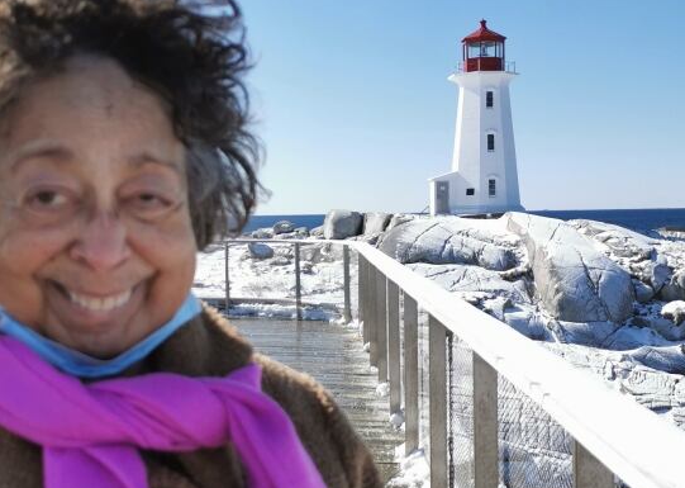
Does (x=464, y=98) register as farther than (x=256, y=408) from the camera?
Yes

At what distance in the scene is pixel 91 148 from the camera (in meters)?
1.16

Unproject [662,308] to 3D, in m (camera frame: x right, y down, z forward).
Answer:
(5.38, 1.09, 12.89)

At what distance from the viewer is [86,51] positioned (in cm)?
117

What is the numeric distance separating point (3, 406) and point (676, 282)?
13823mm

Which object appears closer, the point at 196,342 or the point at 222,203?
the point at 196,342

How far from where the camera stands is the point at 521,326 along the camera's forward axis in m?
11.0

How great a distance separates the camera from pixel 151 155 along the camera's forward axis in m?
1.22

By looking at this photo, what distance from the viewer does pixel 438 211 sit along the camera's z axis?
29.7 meters

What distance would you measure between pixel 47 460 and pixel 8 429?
70mm

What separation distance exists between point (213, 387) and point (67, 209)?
0.35m

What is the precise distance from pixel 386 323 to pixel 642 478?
4.15 meters

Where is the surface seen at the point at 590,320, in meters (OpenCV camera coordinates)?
(3.93, 1.20, 12.12)

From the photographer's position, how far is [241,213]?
155 centimetres

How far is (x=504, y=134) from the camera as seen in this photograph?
3609 cm

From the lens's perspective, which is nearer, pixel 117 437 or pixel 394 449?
pixel 117 437

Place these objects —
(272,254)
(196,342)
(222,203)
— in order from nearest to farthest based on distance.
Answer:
(196,342), (222,203), (272,254)

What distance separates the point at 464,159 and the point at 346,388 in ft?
103

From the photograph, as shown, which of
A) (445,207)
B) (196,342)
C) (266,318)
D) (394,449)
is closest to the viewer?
(196,342)

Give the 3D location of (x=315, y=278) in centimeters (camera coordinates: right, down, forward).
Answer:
(-43, 55, 1231)

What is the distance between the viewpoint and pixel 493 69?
35.7m

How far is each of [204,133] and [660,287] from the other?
1336cm

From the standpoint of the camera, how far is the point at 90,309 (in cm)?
118
